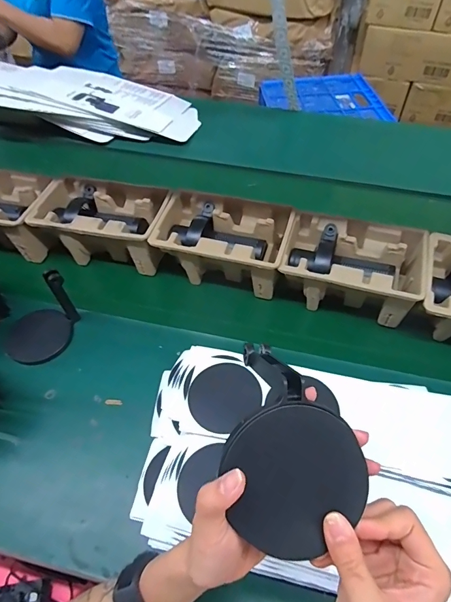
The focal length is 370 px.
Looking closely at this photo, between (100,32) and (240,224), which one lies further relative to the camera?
(100,32)

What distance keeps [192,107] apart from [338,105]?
0.601m

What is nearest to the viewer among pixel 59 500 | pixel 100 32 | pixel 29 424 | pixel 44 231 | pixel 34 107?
pixel 59 500

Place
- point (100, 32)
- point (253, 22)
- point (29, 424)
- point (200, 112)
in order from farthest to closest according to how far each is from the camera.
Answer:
point (253, 22) > point (100, 32) > point (200, 112) > point (29, 424)

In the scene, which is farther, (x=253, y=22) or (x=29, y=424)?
(x=253, y=22)

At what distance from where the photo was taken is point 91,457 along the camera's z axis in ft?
1.645

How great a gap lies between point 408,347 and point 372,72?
1509mm

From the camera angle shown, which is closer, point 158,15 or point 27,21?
point 27,21

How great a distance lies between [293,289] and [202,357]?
24.4cm

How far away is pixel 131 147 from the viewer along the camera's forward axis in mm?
1044

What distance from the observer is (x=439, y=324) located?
58.1 centimetres

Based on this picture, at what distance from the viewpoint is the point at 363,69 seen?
5.323 feet

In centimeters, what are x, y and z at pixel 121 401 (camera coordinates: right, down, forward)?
(-15.2, 14.9, 54.6)

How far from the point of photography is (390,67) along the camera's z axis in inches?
62.19

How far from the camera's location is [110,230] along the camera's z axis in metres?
0.644

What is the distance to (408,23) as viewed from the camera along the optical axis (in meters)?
1.478

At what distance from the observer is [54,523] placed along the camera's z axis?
45.7cm

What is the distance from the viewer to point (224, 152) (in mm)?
994

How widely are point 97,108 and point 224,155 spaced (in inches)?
15.10

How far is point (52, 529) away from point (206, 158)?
0.855m

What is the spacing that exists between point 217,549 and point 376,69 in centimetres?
192.3

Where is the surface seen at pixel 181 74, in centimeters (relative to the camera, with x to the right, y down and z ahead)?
(-21.3, -112.2, 189.5)

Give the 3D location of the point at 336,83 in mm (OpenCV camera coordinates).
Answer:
(453, -877, 1500)
